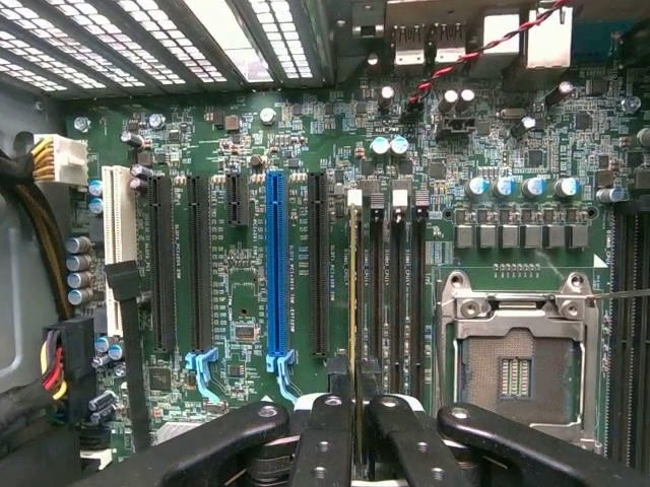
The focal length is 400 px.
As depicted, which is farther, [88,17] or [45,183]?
[45,183]

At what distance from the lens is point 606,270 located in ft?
0.618

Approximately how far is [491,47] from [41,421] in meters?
0.252

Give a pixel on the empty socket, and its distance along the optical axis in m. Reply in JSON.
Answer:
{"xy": [518, 361], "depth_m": 0.193}

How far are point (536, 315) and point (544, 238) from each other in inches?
1.42

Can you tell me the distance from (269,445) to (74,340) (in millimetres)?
156

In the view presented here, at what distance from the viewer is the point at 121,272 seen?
0.192 metres

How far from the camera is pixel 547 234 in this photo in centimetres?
18.6

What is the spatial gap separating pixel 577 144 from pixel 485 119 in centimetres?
4.4

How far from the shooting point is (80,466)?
19.6 centimetres

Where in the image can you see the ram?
[355, 294]

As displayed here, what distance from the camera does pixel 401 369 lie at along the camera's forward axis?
198 mm

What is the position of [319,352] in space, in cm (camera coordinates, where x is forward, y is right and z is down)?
(19.7, -0.2, 5.1)

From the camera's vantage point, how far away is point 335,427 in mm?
94

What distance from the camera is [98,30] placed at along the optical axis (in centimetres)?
13.9

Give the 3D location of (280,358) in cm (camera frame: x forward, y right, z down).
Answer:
(19.5, -2.1, 5.4)

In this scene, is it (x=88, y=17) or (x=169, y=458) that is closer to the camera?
(x=169, y=458)

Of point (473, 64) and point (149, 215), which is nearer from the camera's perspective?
point (473, 64)

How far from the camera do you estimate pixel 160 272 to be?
0.202m
